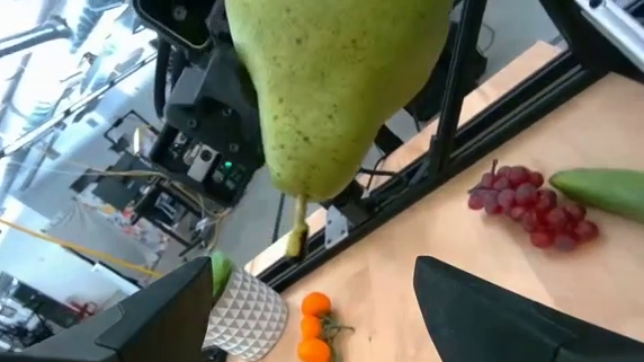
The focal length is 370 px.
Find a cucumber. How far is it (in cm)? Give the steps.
Pixel: (607, 190)
Edge pixels: (594, 206), (606, 169)
Size in pixels = √((606 - 594)² + (206 - 169)²) = 39 px
Physical size ≈ 3.3 cm
Distance from the camera = focal length × physical size / size in pixels = 370 × 3.3 / 39 = 31.3 cm
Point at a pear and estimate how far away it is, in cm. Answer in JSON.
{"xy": [340, 55], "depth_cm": 9.9}
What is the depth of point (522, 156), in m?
0.454
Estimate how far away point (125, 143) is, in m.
5.172
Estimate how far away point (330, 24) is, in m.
0.096
